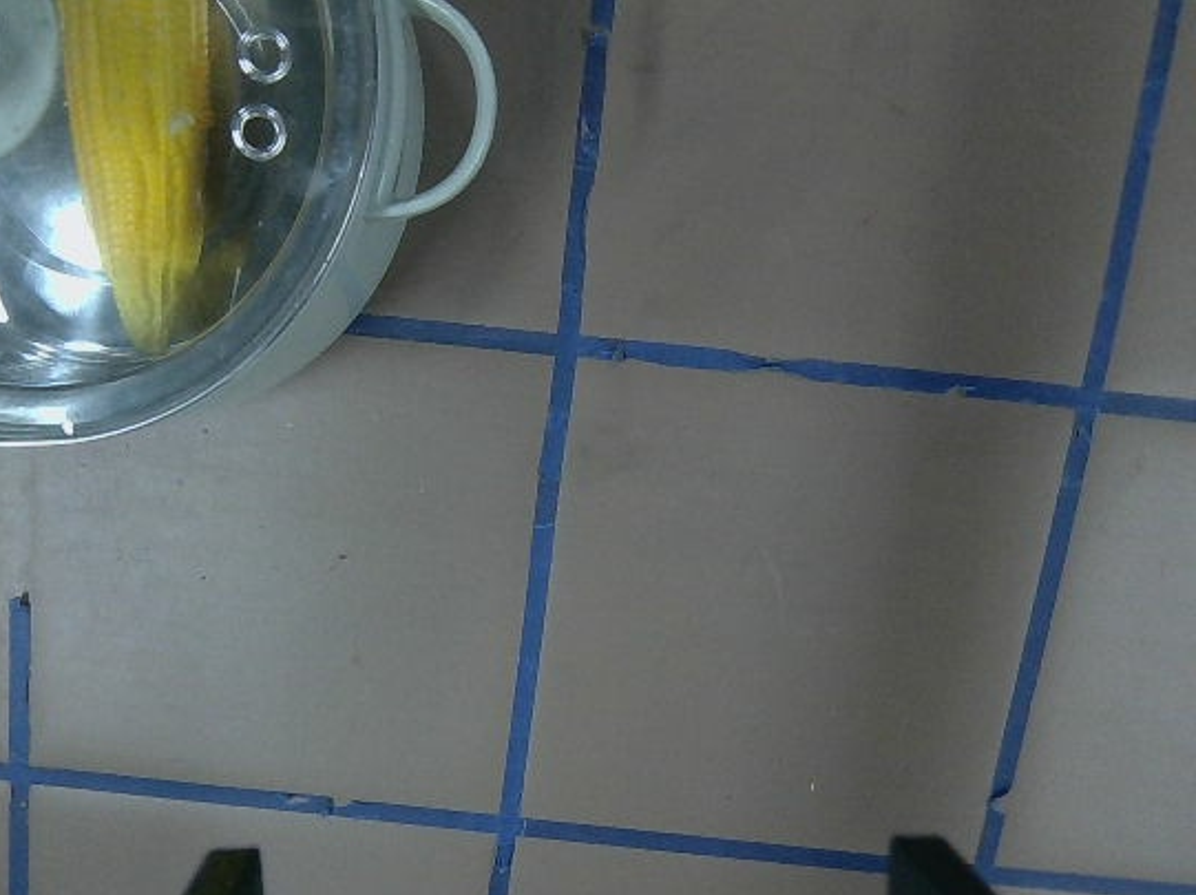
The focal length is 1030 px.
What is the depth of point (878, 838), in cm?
50.9
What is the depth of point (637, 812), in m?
0.510
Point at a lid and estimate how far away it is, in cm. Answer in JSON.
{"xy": [74, 182], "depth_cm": 33.8}
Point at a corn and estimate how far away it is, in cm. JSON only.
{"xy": [131, 16], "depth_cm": 32.2}
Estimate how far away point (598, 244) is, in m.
0.453
